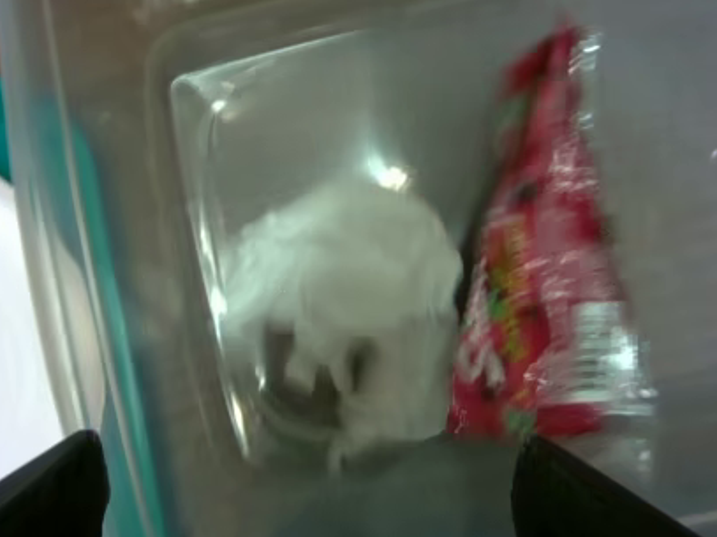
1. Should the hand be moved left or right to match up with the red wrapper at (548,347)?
right
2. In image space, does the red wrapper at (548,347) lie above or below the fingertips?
above
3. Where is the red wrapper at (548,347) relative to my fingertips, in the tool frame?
76 mm right; 30 mm down; 80 mm forward
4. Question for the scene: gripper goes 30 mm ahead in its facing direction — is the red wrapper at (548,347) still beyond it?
yes
